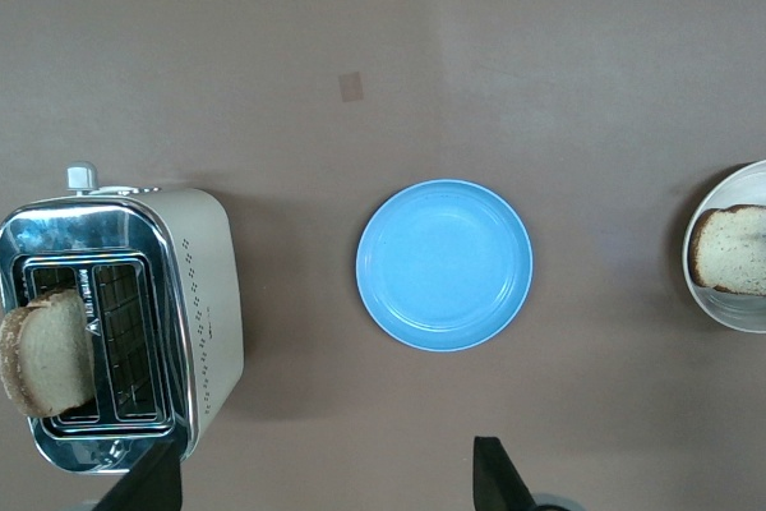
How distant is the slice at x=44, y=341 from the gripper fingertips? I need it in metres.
0.335 metres

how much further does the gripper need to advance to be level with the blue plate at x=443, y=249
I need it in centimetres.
41.2 centimetres

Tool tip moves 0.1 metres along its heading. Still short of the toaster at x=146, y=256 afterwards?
Yes

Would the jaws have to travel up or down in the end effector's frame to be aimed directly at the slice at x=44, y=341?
Down

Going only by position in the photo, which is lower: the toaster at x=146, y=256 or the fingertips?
The fingertips

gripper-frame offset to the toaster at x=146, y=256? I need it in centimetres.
Left by 16.5 centimetres; up by 4.5 centimetres; forward by 24.1 centimetres

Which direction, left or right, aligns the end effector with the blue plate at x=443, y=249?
Right

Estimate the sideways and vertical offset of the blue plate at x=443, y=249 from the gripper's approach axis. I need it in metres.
Right by 0.104 metres; up by 0.039 metres

